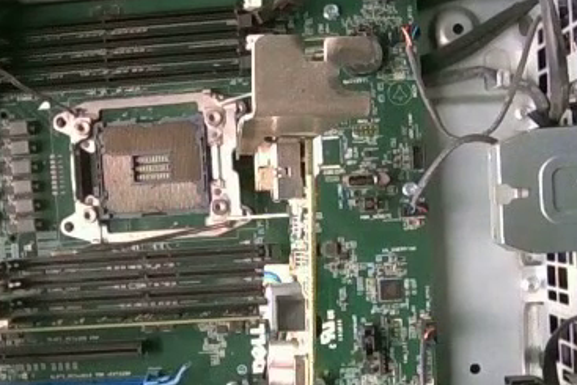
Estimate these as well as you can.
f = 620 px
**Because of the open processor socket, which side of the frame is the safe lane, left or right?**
Right.

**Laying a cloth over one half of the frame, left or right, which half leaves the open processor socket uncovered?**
Right.

